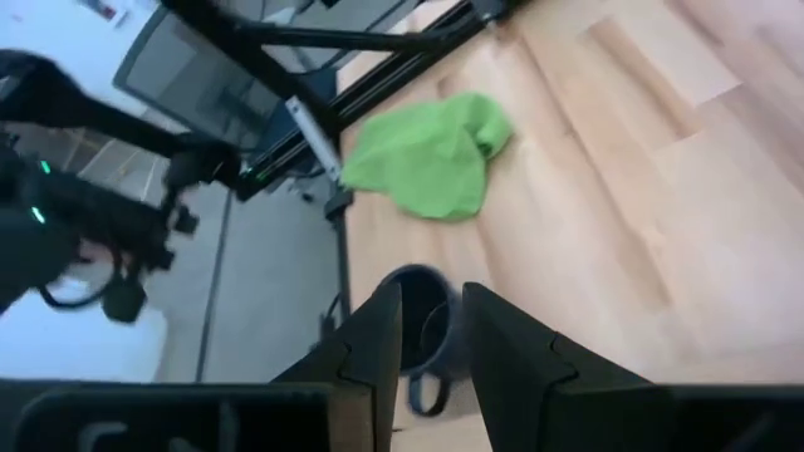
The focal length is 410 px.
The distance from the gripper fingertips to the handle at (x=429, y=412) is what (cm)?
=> 33.1 cm
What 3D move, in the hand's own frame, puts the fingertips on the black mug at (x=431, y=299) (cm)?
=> 2.1 cm to the right, then 15.7 cm down, then 26.7 cm forward
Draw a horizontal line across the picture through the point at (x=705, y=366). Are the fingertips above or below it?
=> Above
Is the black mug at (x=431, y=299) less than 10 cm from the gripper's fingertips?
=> No
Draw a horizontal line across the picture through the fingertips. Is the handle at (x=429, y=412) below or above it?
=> Below
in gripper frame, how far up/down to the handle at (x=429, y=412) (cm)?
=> 25.3 cm down
